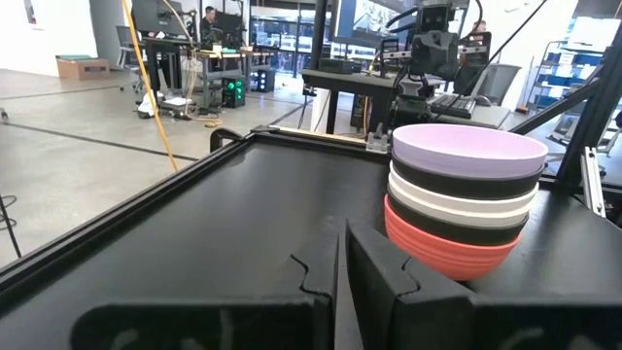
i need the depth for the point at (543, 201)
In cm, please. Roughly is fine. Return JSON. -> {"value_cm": 63}
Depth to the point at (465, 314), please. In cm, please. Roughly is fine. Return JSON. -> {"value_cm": 4}
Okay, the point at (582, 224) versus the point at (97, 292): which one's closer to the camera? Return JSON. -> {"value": "point at (97, 292)"}
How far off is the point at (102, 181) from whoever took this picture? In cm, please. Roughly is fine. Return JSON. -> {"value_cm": 243}
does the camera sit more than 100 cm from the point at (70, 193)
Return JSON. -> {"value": true}
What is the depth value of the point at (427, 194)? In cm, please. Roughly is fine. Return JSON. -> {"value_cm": 31}
